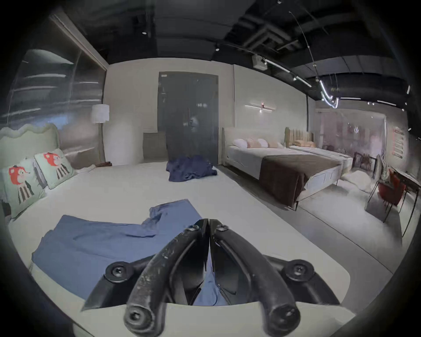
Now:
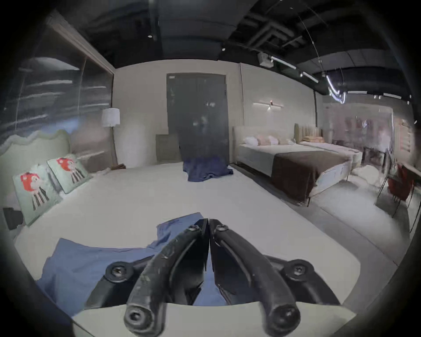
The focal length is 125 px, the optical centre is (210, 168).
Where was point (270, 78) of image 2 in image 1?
[262, 81]
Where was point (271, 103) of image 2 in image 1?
[262, 106]
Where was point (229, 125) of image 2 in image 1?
[219, 126]
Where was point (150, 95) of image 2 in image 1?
[141, 93]
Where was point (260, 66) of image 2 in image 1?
[254, 69]
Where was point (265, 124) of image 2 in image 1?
[255, 127]
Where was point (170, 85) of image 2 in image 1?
[162, 84]
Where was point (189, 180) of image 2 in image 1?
[171, 179]
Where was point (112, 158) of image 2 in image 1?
[99, 154]
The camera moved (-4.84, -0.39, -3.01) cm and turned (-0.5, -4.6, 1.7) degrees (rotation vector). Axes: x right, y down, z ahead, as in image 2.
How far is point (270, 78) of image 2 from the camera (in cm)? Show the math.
In image 1: (262, 81)
Lens distortion: too large to triangulate
Estimated depth ~ 281.2 cm
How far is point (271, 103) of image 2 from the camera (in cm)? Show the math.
In image 1: (262, 106)
Lens distortion: too large to triangulate
Estimated depth ~ 303.1 cm
